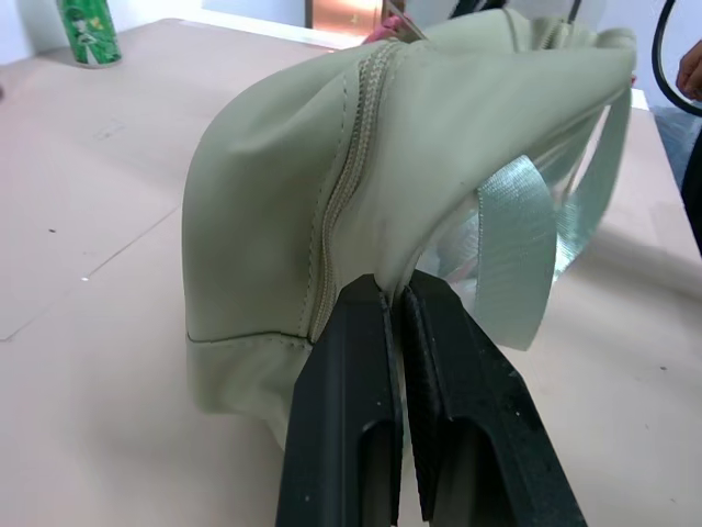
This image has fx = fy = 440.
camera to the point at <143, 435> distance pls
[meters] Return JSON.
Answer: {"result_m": 0.200}
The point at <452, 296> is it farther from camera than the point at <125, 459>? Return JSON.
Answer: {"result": false}
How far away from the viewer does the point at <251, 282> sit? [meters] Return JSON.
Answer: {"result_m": 0.126}
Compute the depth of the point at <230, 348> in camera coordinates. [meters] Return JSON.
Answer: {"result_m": 0.138}
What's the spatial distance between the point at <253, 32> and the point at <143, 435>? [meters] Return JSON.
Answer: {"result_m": 0.740}
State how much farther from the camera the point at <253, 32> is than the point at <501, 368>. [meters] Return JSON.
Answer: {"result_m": 0.684}
